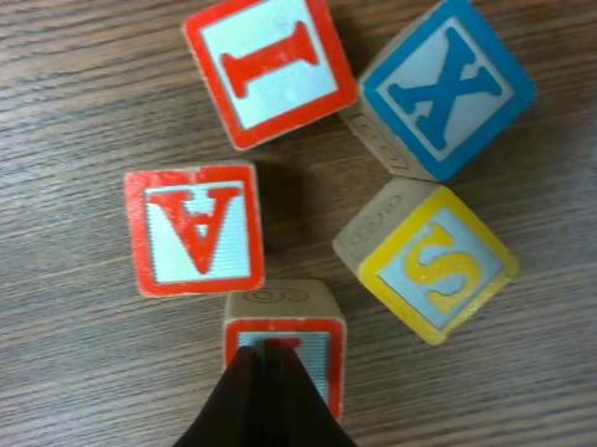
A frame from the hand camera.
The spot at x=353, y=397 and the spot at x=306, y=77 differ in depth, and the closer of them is the spot at x=306, y=77.
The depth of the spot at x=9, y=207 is 11 cm.
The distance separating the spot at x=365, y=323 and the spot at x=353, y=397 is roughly 3 cm.
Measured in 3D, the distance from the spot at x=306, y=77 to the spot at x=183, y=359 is 9 cm.
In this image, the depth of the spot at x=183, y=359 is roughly 13 cm.
